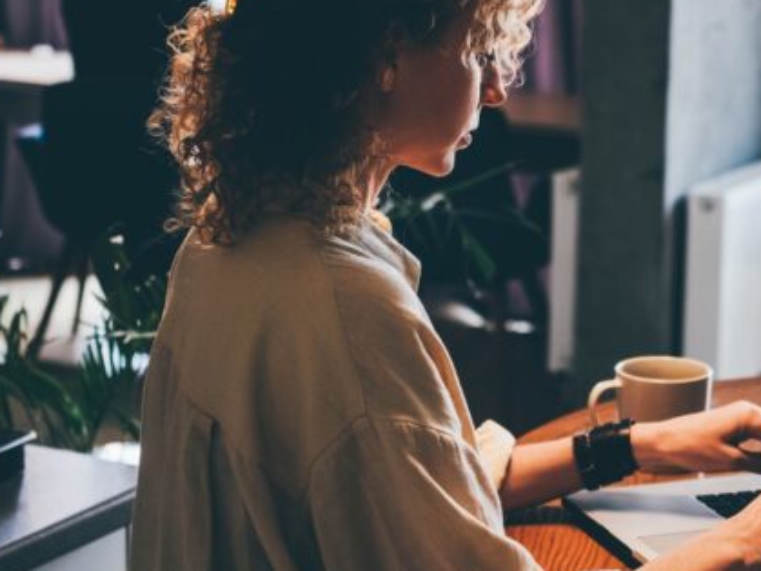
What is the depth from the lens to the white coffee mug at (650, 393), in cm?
162.1
